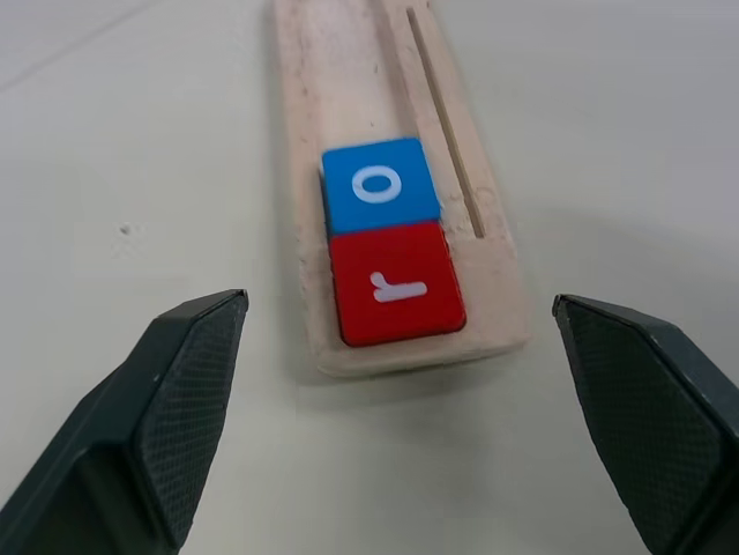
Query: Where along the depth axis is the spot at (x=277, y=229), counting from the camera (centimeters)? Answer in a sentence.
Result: The estimated depth of the spot at (x=277, y=229) from the camera is 14.4 cm.
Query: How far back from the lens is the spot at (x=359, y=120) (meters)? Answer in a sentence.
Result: From the viewpoint of this photo, the spot at (x=359, y=120) is 0.153 m away.
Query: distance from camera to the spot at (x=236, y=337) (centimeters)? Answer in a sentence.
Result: The spot at (x=236, y=337) lies at roughly 9.5 cm from the camera.
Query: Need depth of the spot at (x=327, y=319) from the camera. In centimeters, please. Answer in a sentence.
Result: In camera coordinates, the spot at (x=327, y=319) has a depth of 11.4 cm.
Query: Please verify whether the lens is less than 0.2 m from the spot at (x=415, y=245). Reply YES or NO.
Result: YES
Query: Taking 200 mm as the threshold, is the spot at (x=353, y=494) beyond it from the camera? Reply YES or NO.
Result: NO
